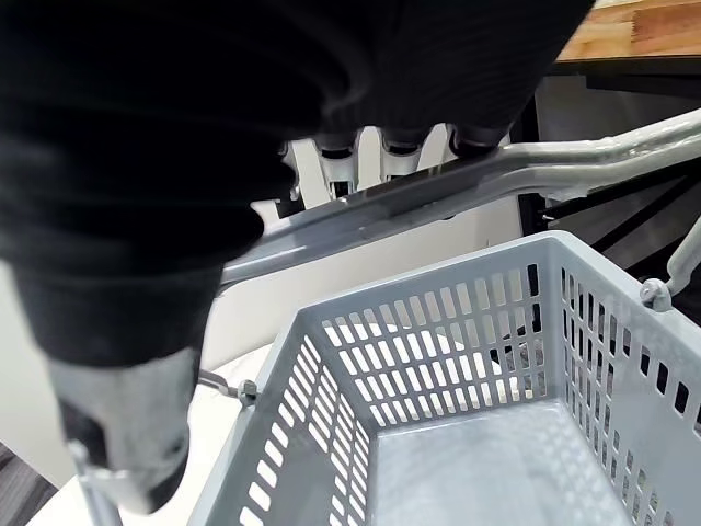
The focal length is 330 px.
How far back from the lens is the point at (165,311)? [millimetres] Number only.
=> 61
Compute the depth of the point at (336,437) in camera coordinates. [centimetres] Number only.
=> 31.7
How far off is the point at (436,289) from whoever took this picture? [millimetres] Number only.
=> 313
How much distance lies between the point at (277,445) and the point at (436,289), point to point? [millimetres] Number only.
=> 190
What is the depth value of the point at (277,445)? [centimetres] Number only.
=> 23.5
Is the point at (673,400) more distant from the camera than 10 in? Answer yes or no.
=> no
